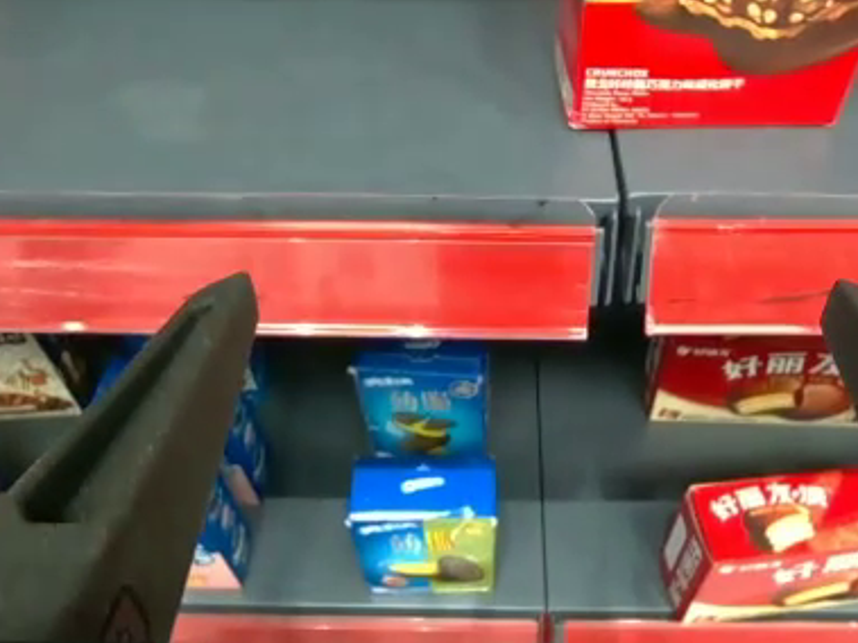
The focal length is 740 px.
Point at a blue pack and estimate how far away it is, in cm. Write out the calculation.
Pixel: (417, 376)
Edge pixels: (361, 398), (485, 398)
Size in the image = 485 − 361 = 124 px
Real size ≈ 9.3 cm
Distance from the camera = focal length × real size / size in the image = 740 × 9.3 / 124 = 55.5 cm
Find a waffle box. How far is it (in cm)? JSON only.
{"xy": [784, 542], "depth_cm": 46.4}
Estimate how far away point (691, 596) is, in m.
0.500
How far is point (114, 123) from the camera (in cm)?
26.4
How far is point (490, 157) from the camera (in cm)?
24.9
